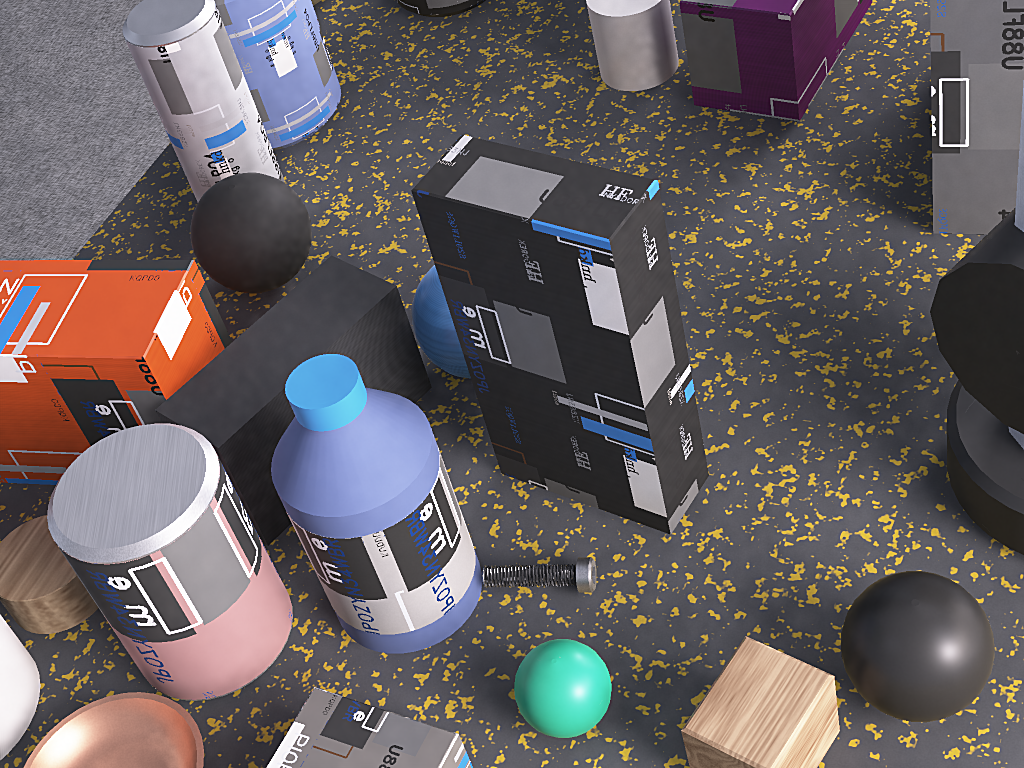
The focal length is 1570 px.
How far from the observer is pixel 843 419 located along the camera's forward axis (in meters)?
0.736

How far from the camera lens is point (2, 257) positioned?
93.60 inches

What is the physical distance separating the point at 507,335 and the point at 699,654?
0.158 meters

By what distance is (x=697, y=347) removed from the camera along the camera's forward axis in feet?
2.585

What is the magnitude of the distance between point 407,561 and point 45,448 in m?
0.238

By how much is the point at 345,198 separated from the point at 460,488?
249 mm

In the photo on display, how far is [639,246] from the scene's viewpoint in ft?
1.986

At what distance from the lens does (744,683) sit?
600 mm

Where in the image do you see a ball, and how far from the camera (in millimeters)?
[562,688], 623 millimeters

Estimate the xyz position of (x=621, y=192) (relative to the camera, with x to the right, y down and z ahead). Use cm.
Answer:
(4.2, -7.3, 60.2)

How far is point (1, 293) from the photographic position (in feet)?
2.531

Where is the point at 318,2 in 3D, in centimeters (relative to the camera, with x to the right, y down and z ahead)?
(-13.5, -26.5, 109.1)

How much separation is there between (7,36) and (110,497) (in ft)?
7.933

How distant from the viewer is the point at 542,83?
0.971m

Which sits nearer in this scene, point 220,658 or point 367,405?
point 367,405

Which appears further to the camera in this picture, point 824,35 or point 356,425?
point 824,35

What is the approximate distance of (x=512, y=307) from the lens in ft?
2.131

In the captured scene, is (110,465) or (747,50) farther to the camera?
(747,50)
